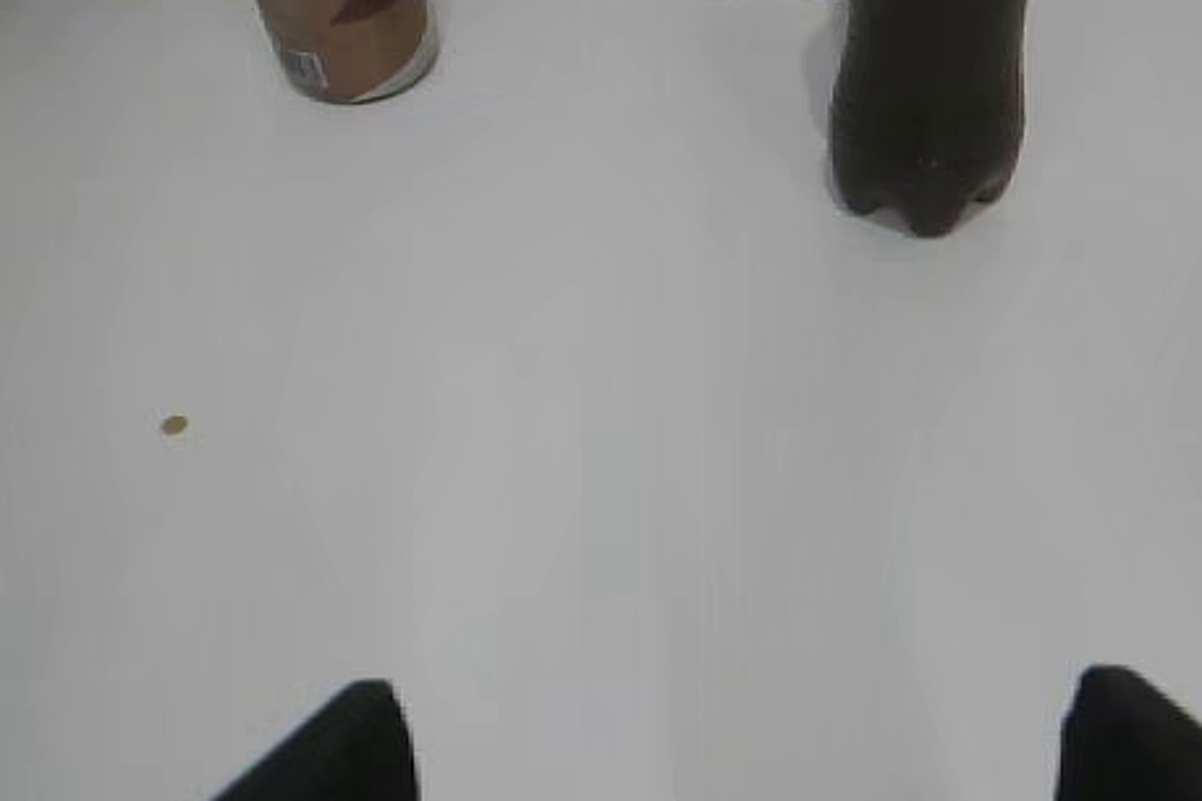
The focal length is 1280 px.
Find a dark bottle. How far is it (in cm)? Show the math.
Position in the image: (925, 108)
Edges: (843, 69), (1023, 84)
Span in pixels = sqrt((1023 - 843)^2 + (84 - 69)^2) = 181 px
Actual span: about 5.1 cm
Distance = focal length * actual span / span in pixels = 1280 * 5.1 / 181 = 36.1 cm
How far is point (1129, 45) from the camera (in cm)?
45.0
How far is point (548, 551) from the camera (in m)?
0.334
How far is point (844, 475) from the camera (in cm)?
34.6
